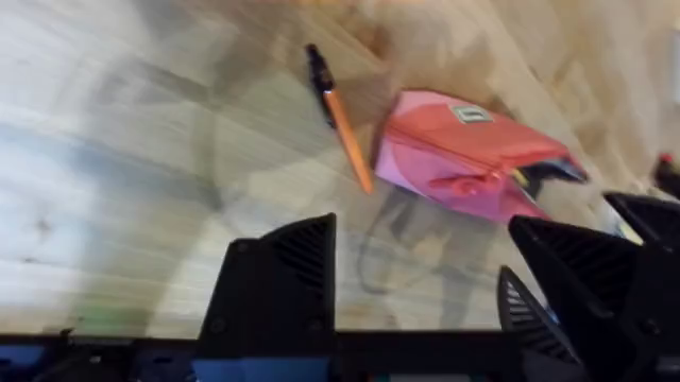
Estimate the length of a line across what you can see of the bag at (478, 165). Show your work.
Physical span ≈ 9.6 cm
Edge pixels: (459, 211), (501, 115)
Span in the image = √((501 - 459)² + (211 - 115)²) = 105 px
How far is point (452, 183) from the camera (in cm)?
28.7
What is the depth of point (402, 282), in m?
0.48
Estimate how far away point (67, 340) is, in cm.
27.6
